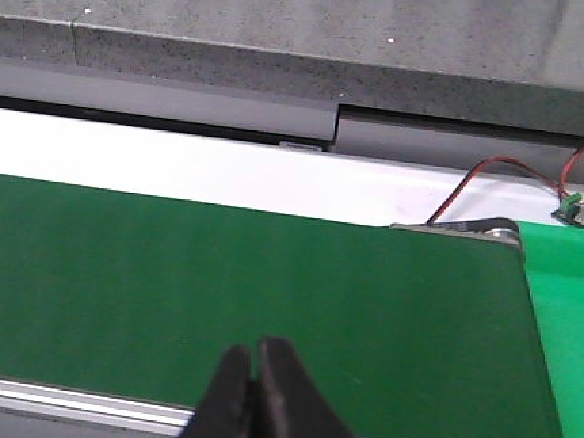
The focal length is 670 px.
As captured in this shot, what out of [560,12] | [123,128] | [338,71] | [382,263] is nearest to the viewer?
[382,263]

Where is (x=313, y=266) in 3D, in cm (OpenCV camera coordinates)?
(1.2, 2.7, 37.6)

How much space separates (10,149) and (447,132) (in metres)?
0.37

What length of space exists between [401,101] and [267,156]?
0.401ft

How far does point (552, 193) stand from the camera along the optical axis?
1.882 ft

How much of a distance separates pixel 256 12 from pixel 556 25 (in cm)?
27.2

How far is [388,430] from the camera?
0.30 metres

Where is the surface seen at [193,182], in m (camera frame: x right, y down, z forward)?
(-0.081, -0.030, 0.543)

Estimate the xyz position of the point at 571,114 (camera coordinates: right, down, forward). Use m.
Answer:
(0.214, -0.080, 0.532)

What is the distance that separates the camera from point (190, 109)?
0.59m

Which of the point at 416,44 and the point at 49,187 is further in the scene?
the point at 416,44

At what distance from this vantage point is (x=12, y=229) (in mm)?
375

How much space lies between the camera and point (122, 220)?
391 millimetres

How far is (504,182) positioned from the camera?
0.58 m

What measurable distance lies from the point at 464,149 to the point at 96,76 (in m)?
0.33

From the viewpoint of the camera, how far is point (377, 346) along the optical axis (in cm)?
33.6

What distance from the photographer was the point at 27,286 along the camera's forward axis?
34.2 centimetres

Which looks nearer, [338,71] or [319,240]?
[319,240]

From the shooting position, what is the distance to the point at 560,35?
0.60 m

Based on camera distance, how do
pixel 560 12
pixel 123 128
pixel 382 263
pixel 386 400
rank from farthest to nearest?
1. pixel 560 12
2. pixel 123 128
3. pixel 382 263
4. pixel 386 400

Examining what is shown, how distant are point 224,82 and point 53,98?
169 millimetres

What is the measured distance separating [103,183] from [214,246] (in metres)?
0.19

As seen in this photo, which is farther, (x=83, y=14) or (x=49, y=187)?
(x=83, y=14)
